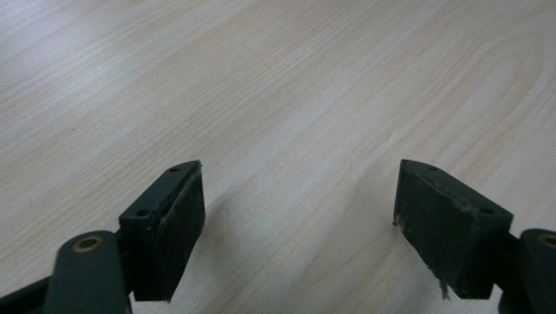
quick check: the surface at 33,200 or the surface at 97,104 closer to cam? -> surface at 33,200
How much distance separates the camera from the surface at 416,158? Answer in cm. -> 12.1
Depth to the surface at 85,72, please. Answer in cm. -> 14.5
Could you estimate how far the surface at 383,130 is from the camera? Answer in cm. -> 12.7
Answer this for the image: the surface at 42,96 closer to the camera than the surface at 205,230? (Y/N) -> N
